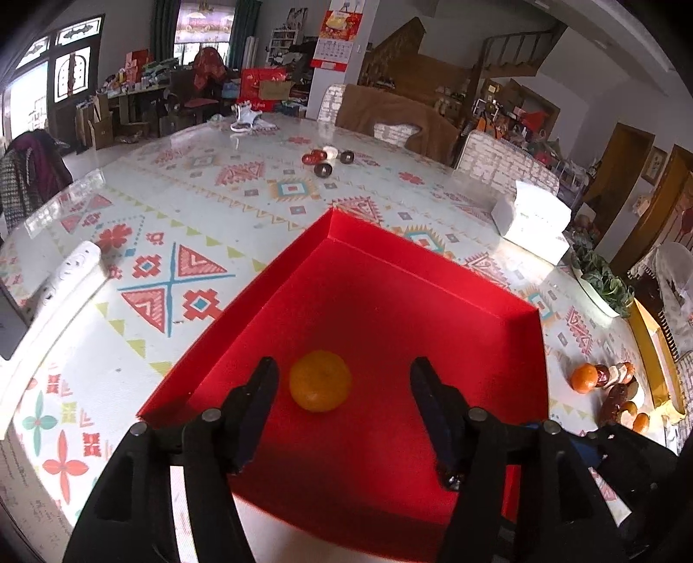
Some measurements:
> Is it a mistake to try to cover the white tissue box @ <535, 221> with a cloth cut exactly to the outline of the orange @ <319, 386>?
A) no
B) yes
B)
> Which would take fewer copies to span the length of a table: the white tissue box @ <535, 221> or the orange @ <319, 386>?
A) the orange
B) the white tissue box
B)
